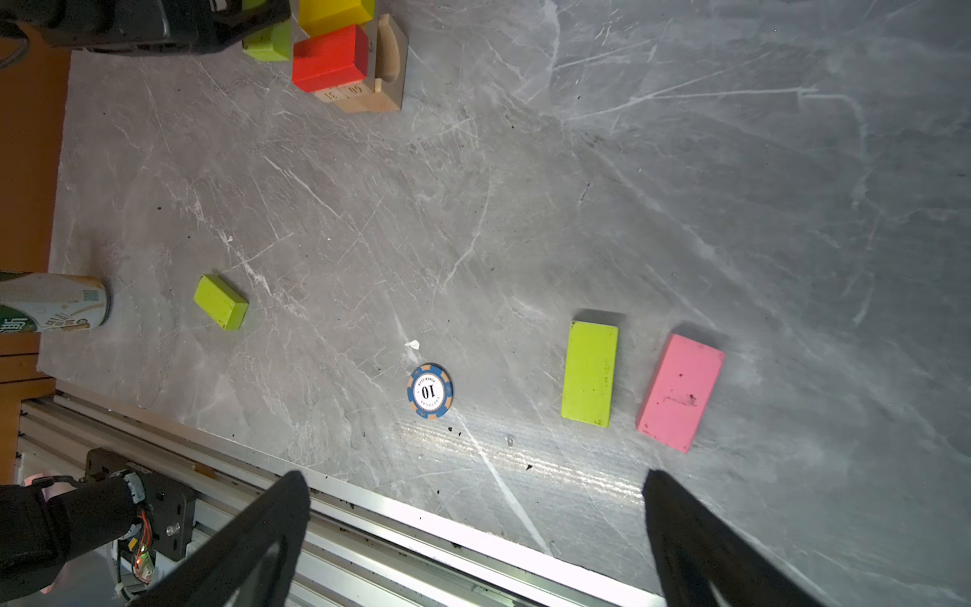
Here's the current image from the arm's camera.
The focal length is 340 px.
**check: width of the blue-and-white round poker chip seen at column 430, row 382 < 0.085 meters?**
yes

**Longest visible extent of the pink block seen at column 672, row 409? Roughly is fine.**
0.06 meters

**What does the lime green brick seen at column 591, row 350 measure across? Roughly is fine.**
0.03 meters

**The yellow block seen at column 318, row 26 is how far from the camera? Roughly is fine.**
0.26 meters

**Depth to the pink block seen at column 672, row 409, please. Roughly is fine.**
0.20 meters

